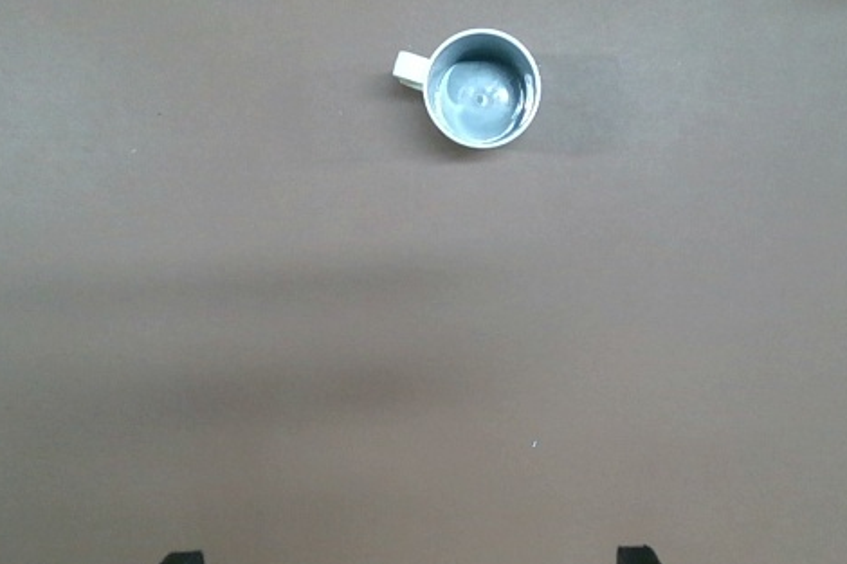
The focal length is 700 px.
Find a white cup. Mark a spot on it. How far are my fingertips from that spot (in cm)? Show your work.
Where the fingertips would meet: at (414, 559), depth ≈ 16.4 cm
White cup: at (478, 81), depth ≈ 56.5 cm
Forward = object depth - fingertip depth = 56.5 - 16.4 = 40.1 cm
Right of the fingertips ≈ 2.5 cm
Down from the fingertips ≈ -24.1 cm
Distance = √(forward² + right² + down²) = √(40.1² + 2.5² + (-24.1)²) = 46.9 cm
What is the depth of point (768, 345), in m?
0.619
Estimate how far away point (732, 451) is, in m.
0.641
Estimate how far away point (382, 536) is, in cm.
67.0
